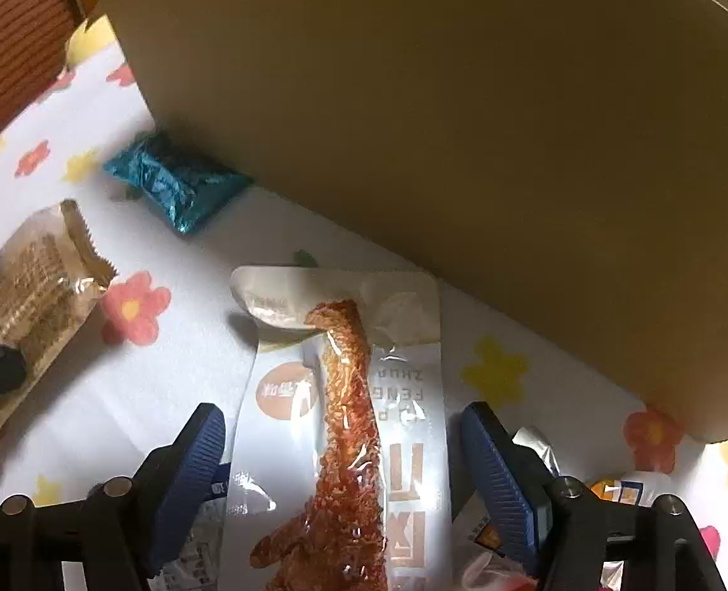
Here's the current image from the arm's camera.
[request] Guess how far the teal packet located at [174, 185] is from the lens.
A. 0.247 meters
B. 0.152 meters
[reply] B
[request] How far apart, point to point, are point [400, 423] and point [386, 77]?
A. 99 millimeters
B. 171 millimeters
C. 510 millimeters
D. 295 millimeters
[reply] A
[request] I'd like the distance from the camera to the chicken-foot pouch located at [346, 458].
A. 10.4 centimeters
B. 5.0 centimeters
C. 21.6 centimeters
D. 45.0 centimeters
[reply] A
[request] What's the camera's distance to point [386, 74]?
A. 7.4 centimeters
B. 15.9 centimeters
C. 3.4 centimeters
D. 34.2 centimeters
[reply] A
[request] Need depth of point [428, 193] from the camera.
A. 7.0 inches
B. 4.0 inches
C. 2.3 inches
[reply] B
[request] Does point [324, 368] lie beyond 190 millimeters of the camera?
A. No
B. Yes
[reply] A
